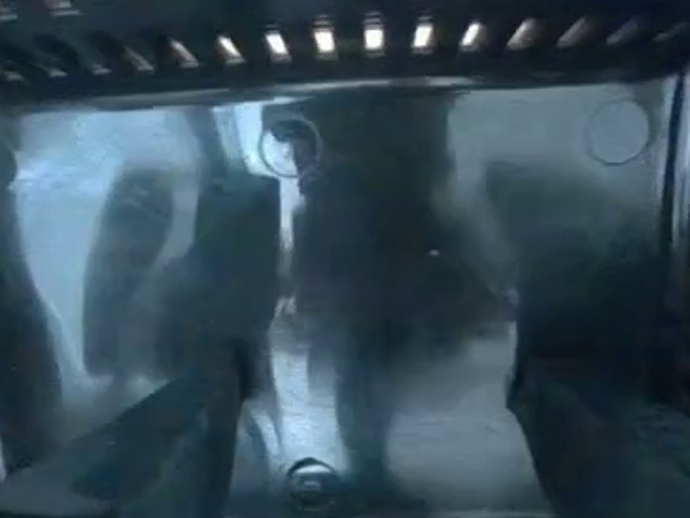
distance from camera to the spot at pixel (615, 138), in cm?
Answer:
10.3
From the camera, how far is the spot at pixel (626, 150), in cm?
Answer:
10.3
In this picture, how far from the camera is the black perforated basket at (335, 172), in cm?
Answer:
10.7
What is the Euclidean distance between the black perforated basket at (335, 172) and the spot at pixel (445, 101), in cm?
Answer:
2.2
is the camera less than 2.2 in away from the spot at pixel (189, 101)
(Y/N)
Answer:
N
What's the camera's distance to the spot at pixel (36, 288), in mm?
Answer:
114
